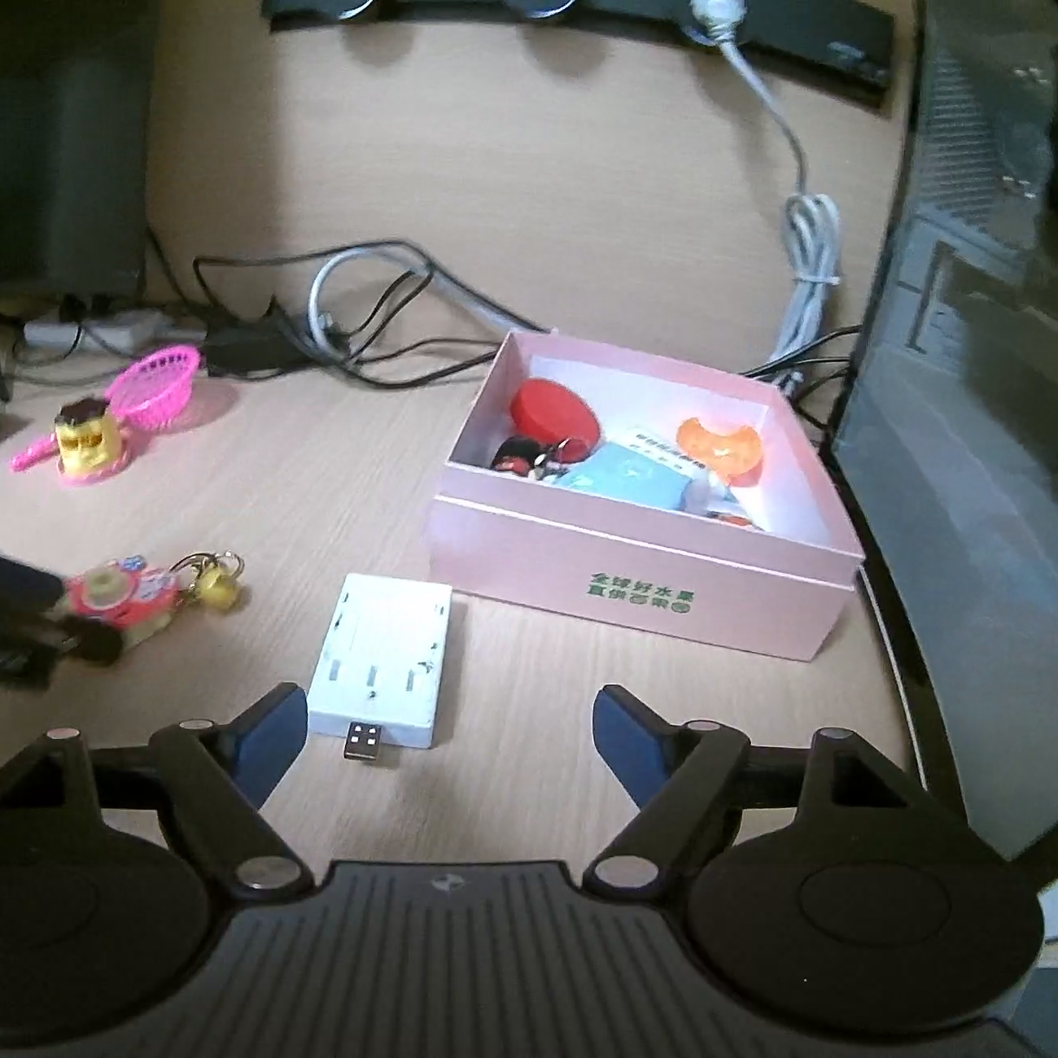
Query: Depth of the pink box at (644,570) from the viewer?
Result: 25.5 cm
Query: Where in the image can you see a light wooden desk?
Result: (602,204)
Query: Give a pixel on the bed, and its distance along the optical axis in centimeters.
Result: no bed in this image
